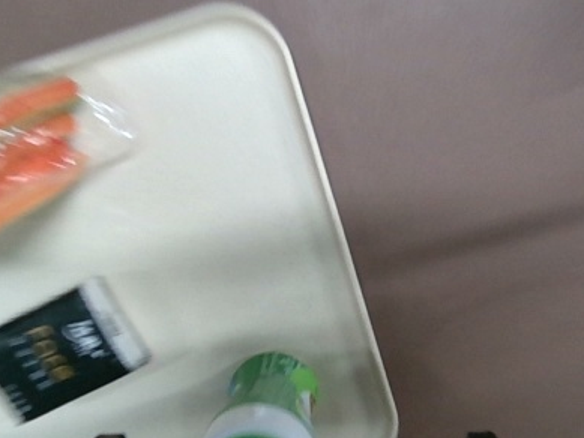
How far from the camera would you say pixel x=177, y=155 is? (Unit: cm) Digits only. 31.3
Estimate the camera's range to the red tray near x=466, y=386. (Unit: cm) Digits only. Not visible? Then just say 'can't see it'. can't see it
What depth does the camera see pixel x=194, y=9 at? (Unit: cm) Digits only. 30.0
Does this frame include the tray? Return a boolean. true
